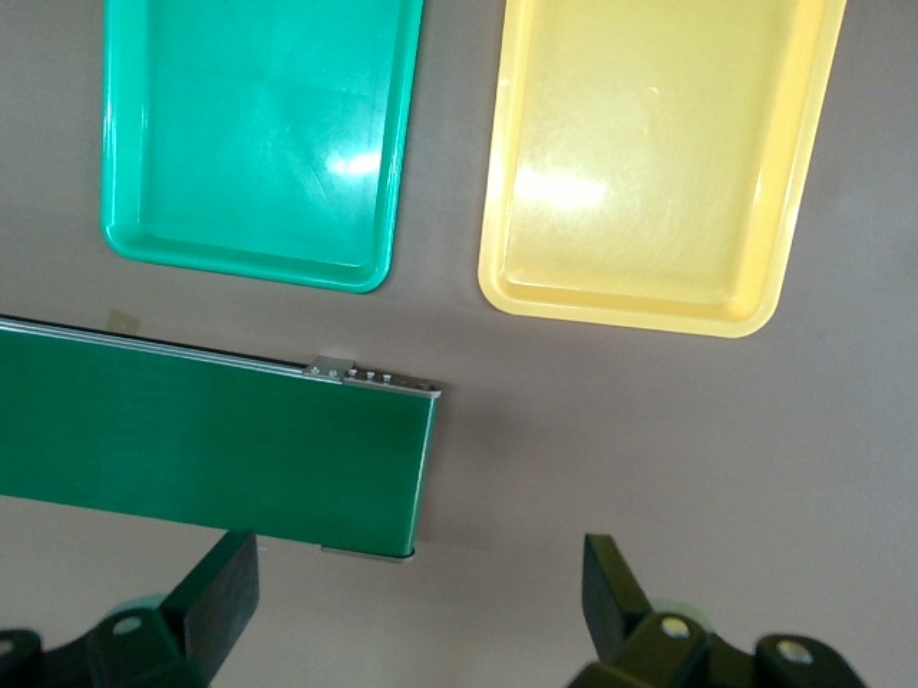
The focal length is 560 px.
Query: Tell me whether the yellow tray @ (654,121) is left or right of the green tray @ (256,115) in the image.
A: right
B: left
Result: A: right
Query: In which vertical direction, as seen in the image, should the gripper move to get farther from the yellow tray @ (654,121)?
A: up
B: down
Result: B: down
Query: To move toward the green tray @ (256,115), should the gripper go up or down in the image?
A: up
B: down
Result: A: up
